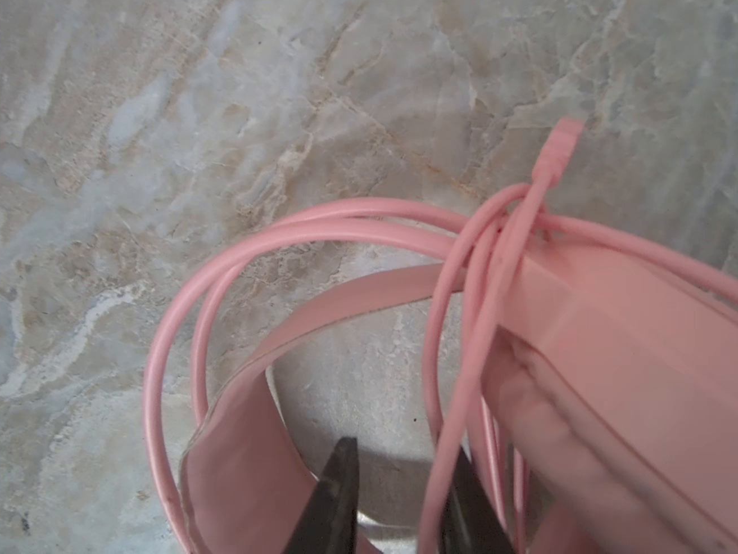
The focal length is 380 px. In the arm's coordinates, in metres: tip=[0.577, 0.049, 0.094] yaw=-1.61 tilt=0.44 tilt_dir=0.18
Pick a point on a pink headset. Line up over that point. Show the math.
Pink headset: pixel (664, 346)
Going straight down, the gripper lands at: (407, 361)
Gap right in the image ~ 0.053 m
Gap up in the image ~ 0.033 m
Image right, in the arm's axes = (cos(yaw), sin(yaw)) = (cos(-1.61), sin(-1.61)) = (-0.039, -0.999)
Image up, in the arm's axes = (-sin(yaw), cos(yaw)) = (0.999, -0.039)
Move = gap right * image right + gap up * image up = 0.053 * (-0.039, -0.999) + 0.033 * (0.999, -0.039) = (0.031, -0.054) m
Target = tip + move = (0.577, 0.049) + (0.031, -0.054) = (0.608, -0.005) m
Distance to move = sqrt(0.031**2 + (-0.054)**2) = 0.062 m
Lined up to begin with (within 0.02 m)? 0.062 >= 0.02, so no
